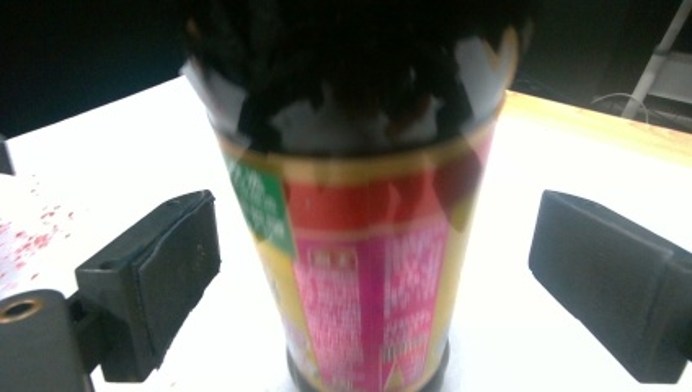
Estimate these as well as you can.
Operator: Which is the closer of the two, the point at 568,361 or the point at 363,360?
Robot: the point at 363,360
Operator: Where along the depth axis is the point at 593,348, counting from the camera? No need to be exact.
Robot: 16 centimeters
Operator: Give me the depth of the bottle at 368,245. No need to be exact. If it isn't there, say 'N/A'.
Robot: 6 centimeters
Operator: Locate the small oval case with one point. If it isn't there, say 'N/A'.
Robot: N/A
